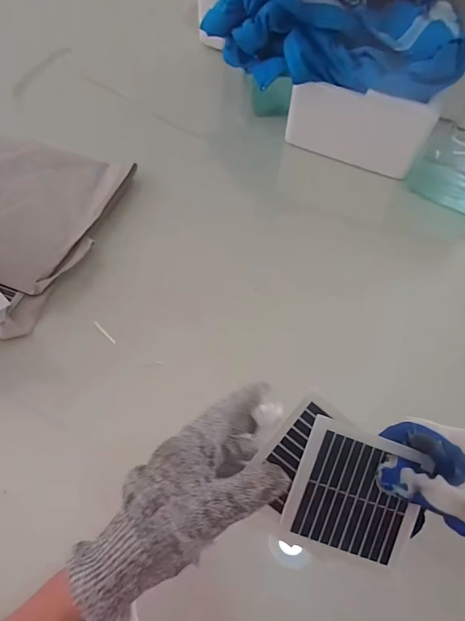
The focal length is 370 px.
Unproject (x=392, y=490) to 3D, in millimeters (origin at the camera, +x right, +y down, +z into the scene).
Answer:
(114, 129, 252)

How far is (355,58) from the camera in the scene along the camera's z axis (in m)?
0.504

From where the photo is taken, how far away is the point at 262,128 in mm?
641

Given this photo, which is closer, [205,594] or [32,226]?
[205,594]

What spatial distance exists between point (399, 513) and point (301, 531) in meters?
0.073

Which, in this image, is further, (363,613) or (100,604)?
(363,613)

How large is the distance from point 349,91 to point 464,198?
0.225 m

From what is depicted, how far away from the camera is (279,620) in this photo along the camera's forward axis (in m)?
0.407

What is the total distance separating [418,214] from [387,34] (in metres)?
0.238

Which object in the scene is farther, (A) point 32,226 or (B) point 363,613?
(A) point 32,226

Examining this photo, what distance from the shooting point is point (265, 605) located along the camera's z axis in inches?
16.50

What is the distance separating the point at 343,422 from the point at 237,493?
0.102m

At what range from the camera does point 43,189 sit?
1.777 ft

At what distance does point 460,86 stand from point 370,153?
0.681ft

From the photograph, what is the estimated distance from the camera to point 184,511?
21.3cm

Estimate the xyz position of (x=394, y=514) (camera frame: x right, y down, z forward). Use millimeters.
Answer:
(120, 150, 260)

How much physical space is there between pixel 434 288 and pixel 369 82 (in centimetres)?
30.0

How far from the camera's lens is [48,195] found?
536mm

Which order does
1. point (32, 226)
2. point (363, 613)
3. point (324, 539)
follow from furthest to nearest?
1. point (32, 226)
2. point (363, 613)
3. point (324, 539)

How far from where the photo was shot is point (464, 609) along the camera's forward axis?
323 millimetres

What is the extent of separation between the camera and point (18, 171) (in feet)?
1.834

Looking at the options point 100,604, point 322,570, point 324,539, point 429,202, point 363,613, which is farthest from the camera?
point 429,202

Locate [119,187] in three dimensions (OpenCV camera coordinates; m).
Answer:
(-0.152, -0.164, 0.520)
